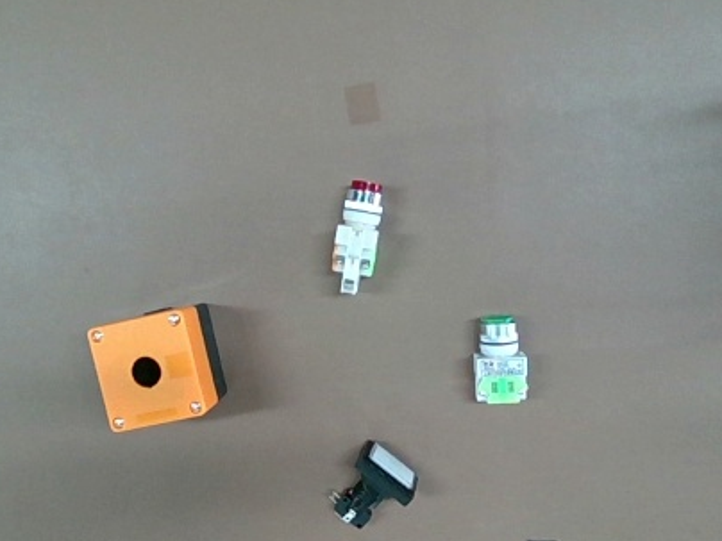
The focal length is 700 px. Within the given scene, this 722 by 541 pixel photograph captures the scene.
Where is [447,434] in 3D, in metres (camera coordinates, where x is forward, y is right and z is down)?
(0.541, 0.069, 0.130)

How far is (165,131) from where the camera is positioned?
21.33 inches

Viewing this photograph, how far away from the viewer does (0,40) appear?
0.546 m

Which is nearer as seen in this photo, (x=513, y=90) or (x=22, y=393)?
(x=513, y=90)

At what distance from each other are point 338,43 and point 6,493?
453 mm

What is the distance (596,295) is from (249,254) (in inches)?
10.61

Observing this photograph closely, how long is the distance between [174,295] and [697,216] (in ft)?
1.337

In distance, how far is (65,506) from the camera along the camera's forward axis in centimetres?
56.4

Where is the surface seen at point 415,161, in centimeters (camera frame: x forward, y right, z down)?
(53.1, 4.2, -8.3)

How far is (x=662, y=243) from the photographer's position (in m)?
0.523

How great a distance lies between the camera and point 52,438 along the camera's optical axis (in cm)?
56.1

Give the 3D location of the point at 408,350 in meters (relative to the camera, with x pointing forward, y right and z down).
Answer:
(0.540, 0.037, 0.063)

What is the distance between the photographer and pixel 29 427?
56.2cm

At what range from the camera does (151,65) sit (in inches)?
21.25

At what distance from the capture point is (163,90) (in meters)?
0.540

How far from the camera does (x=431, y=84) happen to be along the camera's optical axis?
0.528 meters

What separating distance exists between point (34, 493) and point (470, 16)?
1.690ft

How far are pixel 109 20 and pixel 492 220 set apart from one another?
1.087 feet

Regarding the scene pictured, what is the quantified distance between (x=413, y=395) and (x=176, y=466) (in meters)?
0.201

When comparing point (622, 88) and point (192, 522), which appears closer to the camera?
point (622, 88)
